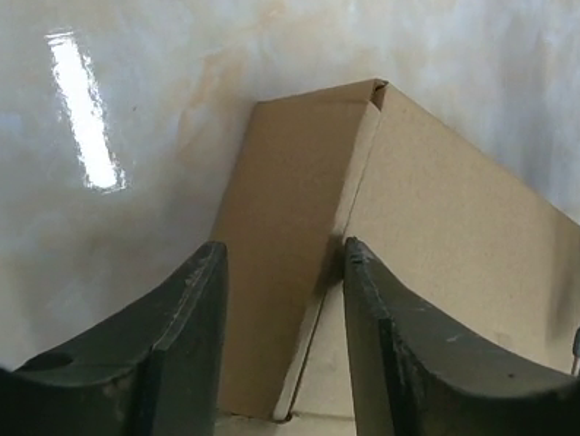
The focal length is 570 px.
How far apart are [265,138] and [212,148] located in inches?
0.66

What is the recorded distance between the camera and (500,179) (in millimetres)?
204

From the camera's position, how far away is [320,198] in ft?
0.507

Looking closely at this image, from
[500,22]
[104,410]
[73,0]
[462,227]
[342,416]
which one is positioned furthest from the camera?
[500,22]

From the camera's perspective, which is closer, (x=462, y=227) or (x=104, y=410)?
(x=104, y=410)

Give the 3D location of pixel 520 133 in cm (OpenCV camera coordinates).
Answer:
(12.4, -4.6, 30.7)

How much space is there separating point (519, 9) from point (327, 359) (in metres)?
0.224

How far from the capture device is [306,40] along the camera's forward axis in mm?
196

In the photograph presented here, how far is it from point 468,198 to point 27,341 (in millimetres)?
141

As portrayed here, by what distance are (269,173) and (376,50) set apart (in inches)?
3.25

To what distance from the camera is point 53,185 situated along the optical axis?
14.7 centimetres

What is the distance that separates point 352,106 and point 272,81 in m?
0.044

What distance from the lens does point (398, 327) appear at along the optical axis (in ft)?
0.294

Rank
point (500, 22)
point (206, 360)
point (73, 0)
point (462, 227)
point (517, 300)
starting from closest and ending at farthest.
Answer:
point (206, 360), point (73, 0), point (462, 227), point (517, 300), point (500, 22)

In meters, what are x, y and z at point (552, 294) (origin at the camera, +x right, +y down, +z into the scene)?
(0.111, 0.032, 0.245)

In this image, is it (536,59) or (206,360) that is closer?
(206,360)

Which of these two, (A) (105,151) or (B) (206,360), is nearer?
(B) (206,360)

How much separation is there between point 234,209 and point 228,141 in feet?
0.074

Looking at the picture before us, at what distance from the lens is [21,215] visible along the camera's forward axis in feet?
0.468

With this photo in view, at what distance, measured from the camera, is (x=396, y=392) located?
7.9 cm

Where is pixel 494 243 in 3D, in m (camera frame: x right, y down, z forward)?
(0.073, 0.009, 0.207)

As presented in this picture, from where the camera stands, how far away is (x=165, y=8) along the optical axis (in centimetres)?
15.9

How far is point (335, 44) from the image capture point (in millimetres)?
206
